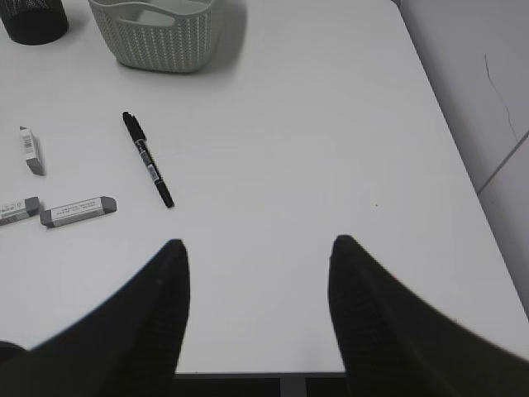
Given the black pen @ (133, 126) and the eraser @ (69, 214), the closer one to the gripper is the eraser.
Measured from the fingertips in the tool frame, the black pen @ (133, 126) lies 0.135 m left, 0.056 m down and 0.338 m forward.
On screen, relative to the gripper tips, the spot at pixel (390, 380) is lower.
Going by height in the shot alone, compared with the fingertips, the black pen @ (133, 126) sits higher.
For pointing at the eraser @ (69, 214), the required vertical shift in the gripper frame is down.
